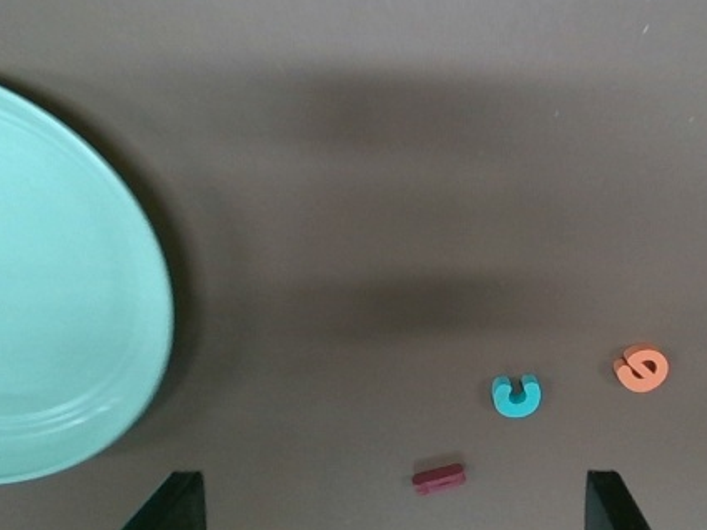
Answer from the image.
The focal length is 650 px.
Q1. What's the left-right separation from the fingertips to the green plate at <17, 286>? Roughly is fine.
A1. Should be 18 centimeters left.

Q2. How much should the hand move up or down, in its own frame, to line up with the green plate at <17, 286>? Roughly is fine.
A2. You'd move 3 centimeters up.

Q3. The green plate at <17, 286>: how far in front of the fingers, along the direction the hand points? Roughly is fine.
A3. It's 13 centimeters.

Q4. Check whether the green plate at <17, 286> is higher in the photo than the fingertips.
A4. Yes.

